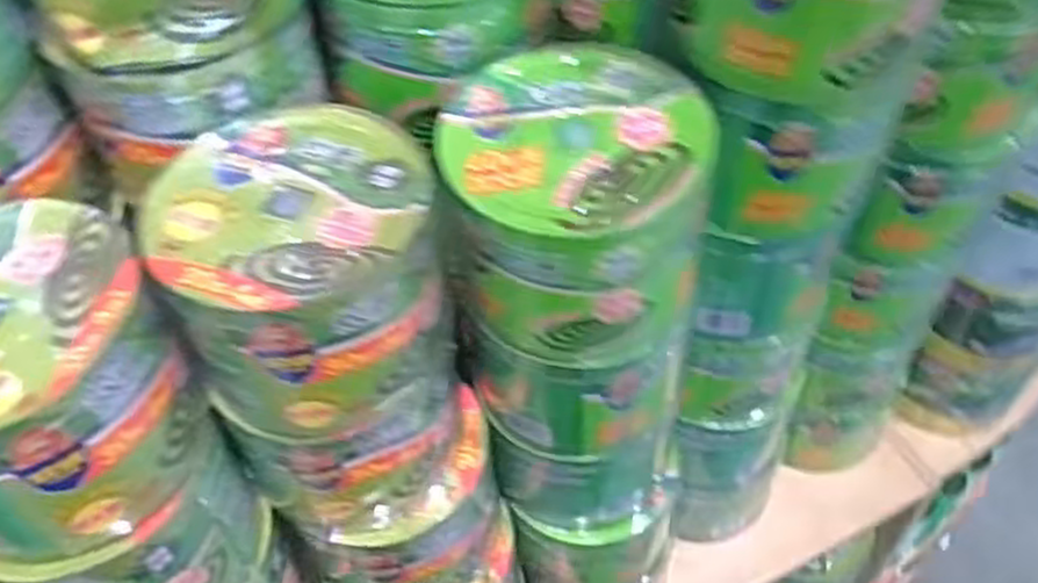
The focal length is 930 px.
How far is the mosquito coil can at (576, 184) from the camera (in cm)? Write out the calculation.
Edge pixels: (580, 42), (580, 365)
Real size ≈ 17.7 cm
Size in the image = 365 - 42 = 323 px
Distance from the camera = focal length · real size / size in the image = 930 · 17.7 / 323 = 51.0 cm
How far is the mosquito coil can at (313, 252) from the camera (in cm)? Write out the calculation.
Edge pixels: (300, 106), (300, 440)
Real size ≈ 17.4 cm
Size in the image = 440 - 106 = 334 px
Distance from the camera = focal length · real size / size in the image = 930 · 17.4 / 334 = 48.4 cm
